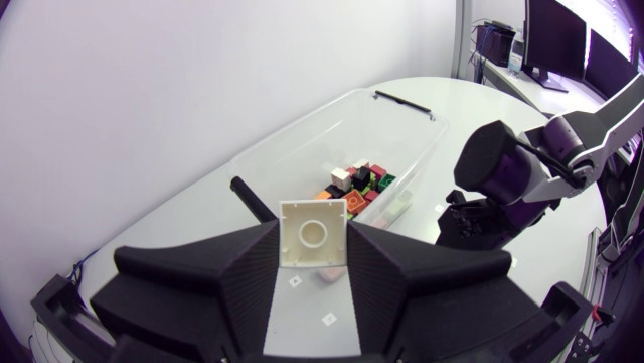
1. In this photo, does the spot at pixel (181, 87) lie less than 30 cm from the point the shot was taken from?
no
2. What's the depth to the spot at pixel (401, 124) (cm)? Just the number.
36.0
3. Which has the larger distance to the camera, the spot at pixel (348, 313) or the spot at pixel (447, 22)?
spot at pixel (447, 22)
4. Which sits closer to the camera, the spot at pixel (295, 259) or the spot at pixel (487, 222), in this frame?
spot at pixel (295, 259)
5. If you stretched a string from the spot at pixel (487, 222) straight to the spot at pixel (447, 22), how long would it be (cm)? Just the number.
131.1
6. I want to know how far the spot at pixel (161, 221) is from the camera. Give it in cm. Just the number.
46.3
